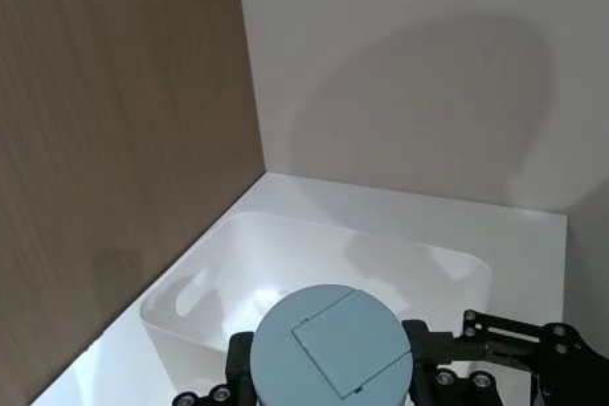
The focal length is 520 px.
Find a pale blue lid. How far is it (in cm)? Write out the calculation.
Pixel: (330, 359)
Endpoints: (252, 370), (411, 370)
Size in the image = 411 - 252 = 159 px
Actual size ≈ 5.0 cm
Depth = focal length * actual size / size in the image = 520 * 5.0 / 159 = 16.4 cm
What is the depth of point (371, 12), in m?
0.719
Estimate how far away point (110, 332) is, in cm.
62.4
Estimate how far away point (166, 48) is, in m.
0.657
